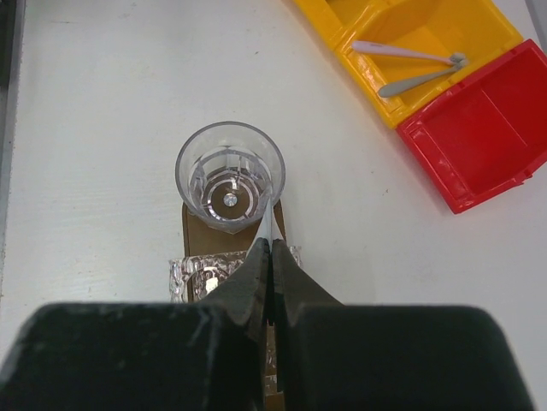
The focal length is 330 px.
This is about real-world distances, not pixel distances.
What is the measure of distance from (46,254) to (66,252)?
18mm

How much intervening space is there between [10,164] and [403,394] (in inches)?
17.02

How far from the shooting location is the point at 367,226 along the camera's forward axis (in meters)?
0.383

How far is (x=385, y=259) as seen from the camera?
376mm

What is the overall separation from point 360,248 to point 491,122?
255 mm

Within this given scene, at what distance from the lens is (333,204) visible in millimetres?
384

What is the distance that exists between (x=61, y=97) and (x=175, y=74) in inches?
5.08

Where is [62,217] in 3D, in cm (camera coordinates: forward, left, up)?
(33.7, 21.7, -0.9)

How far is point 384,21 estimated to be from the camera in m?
0.387

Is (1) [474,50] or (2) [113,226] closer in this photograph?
(2) [113,226]

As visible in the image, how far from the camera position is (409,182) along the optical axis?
0.406 meters

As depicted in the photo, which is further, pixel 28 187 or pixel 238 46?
pixel 238 46

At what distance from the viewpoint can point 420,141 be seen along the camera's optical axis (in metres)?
0.374

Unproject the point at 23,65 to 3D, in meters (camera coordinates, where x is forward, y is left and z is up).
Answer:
(0.373, 0.285, 0.161)

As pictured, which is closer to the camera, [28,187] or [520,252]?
[28,187]

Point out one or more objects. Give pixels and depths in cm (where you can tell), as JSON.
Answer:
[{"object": "thin pale grey-blue tube", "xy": [417, 82], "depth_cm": 39.3}, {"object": "clear glass", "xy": [229, 175]}]

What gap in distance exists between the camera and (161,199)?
14.02 inches

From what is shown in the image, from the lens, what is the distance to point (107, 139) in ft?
1.195
